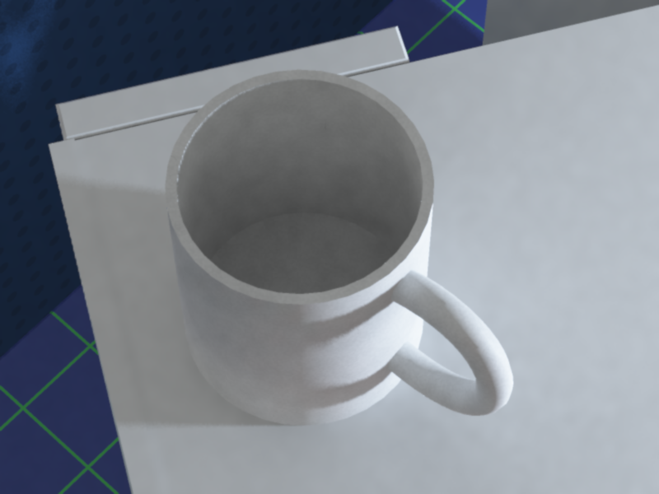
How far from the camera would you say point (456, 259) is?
Approx. 0.640 m.
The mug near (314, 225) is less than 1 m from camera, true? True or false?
True.
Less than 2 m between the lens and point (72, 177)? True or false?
True.
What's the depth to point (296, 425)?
Approx. 0.615 m.
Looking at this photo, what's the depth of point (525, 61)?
Approx. 0.673 m.
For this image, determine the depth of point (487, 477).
Approx. 0.608 m.
